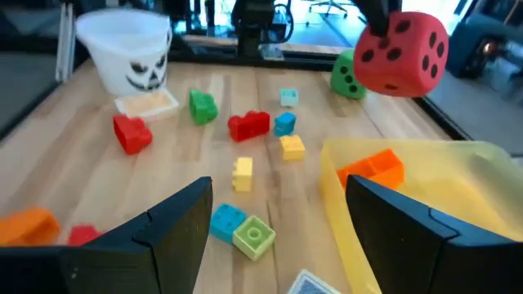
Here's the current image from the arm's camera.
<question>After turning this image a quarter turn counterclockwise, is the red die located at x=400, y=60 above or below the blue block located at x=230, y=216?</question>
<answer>above</answer>
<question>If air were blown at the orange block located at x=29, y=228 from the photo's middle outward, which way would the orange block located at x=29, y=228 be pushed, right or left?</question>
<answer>left</answer>
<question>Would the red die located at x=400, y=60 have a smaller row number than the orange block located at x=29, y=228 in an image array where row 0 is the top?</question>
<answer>yes</answer>
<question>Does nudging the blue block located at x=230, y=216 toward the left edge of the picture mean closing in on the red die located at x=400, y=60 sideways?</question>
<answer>no</answer>
